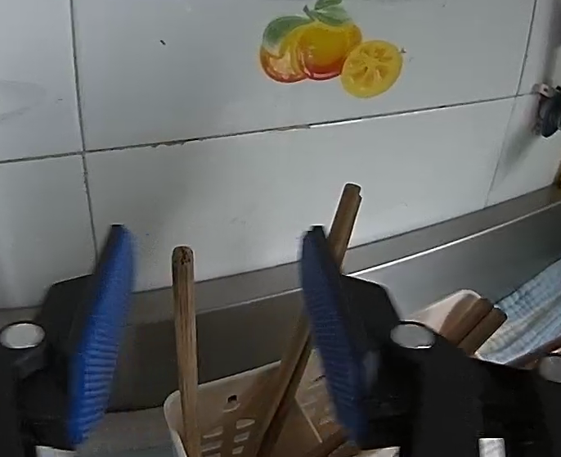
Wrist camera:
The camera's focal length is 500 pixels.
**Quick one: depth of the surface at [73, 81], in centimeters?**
22.7cm or so.

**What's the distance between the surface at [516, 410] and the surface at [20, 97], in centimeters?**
approx 24.2cm

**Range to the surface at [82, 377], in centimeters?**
Its depth is about 8.5cm.

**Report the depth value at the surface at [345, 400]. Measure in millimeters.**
It's roughly 92mm from the lens.

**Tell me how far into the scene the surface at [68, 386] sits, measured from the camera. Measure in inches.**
Approximately 3.2in.

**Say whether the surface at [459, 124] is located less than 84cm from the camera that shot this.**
yes

